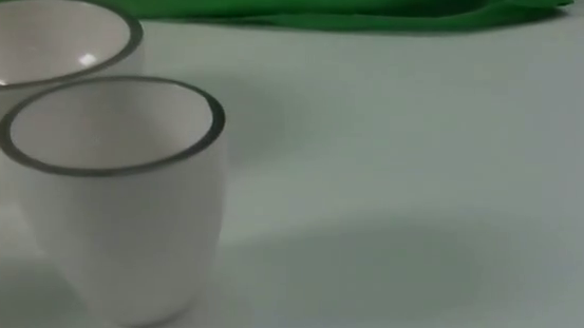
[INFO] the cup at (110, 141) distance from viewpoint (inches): 15
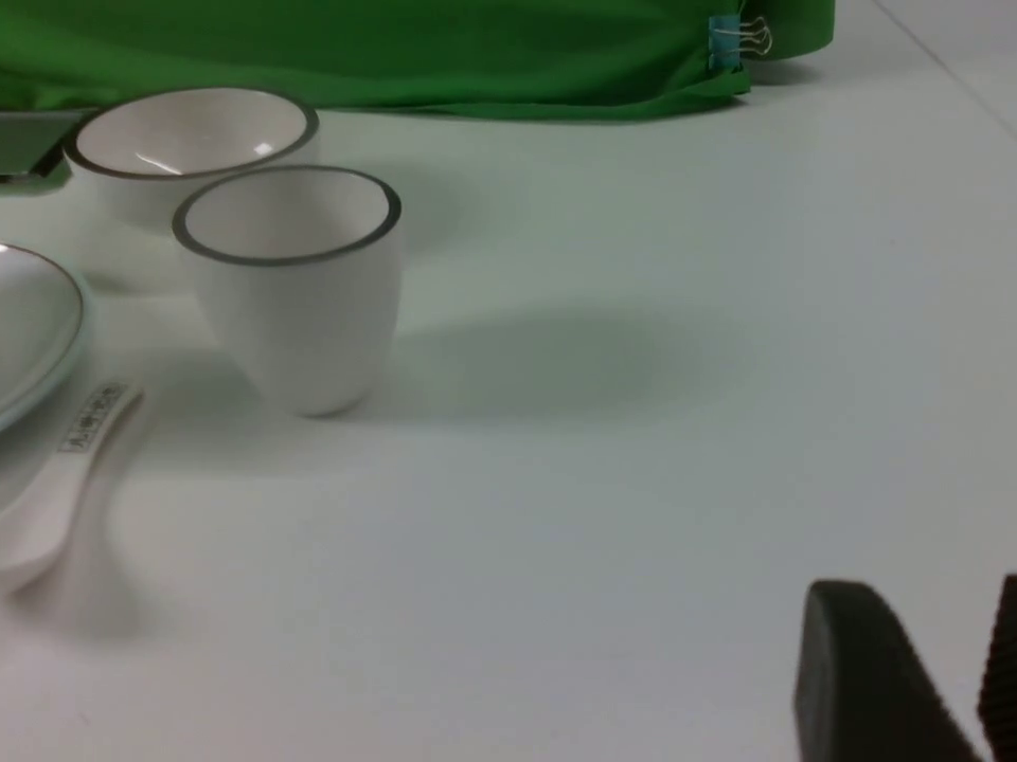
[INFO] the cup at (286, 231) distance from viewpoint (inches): 15
